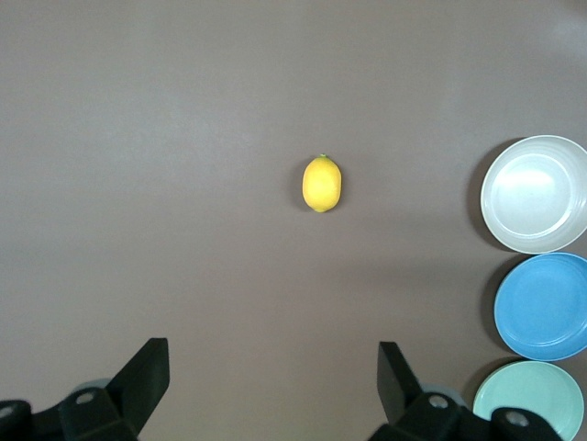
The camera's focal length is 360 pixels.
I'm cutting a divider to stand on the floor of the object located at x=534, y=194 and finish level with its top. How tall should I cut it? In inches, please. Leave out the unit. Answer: 0.5
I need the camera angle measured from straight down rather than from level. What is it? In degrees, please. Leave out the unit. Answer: 7
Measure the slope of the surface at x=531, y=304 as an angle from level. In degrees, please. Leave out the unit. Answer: 1
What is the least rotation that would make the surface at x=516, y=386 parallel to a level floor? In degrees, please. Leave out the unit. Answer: 1
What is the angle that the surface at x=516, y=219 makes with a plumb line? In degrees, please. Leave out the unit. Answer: 88
